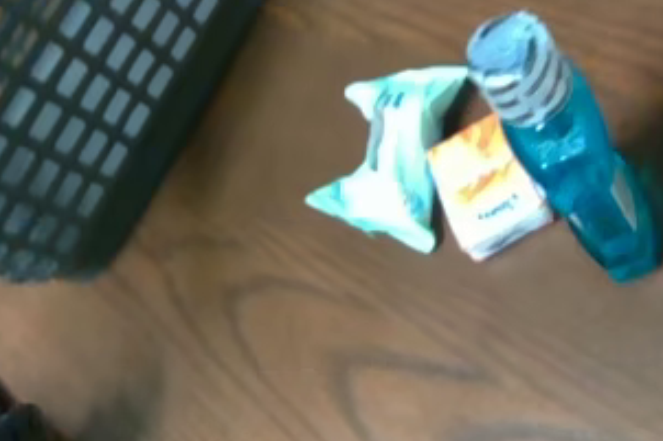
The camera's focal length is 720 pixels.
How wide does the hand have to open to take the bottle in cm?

3.5 cm

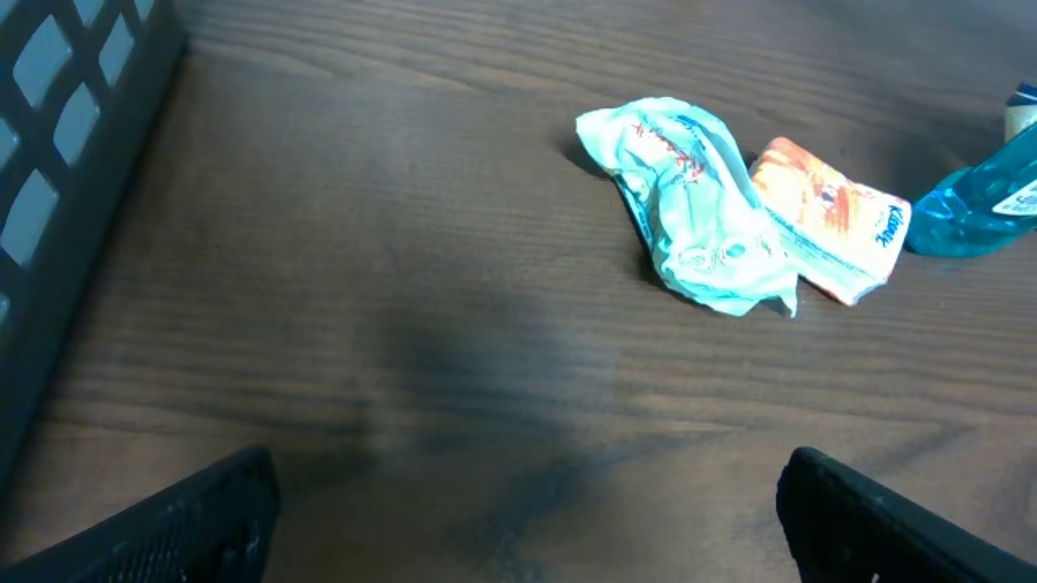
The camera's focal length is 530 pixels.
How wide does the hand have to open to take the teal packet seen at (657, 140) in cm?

4.9 cm

